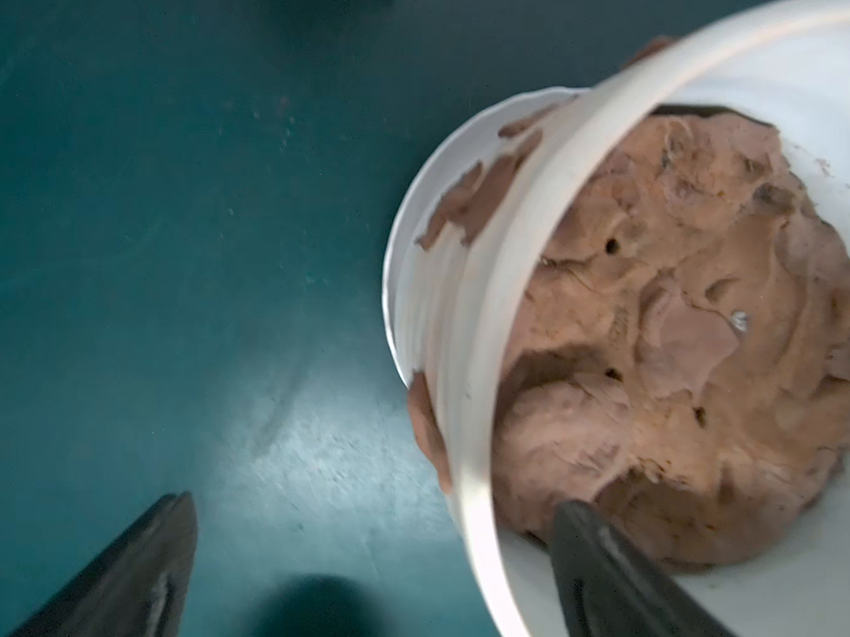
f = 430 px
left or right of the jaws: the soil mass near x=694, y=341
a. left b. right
b.
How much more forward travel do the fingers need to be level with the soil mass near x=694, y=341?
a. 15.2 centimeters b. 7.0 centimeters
b.
